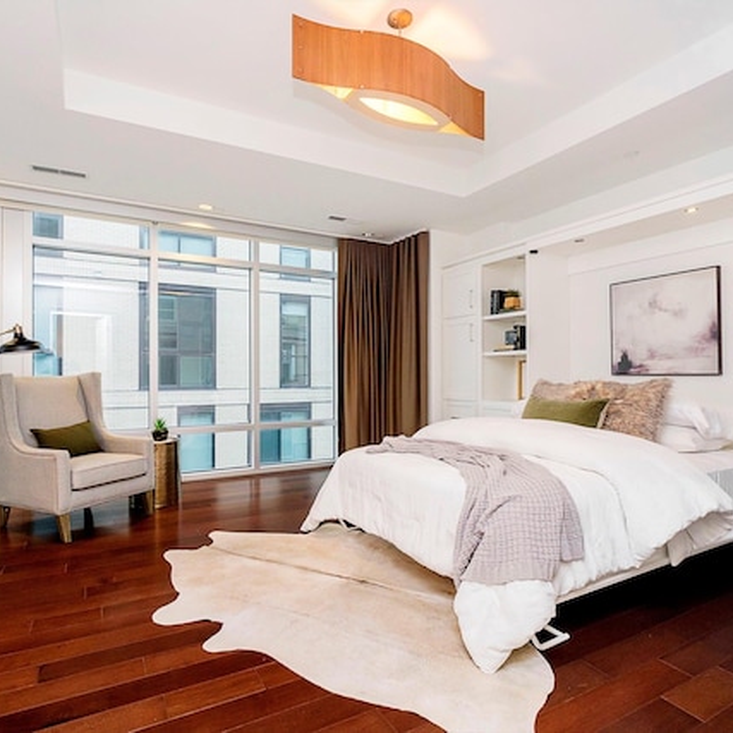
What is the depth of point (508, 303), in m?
4.68
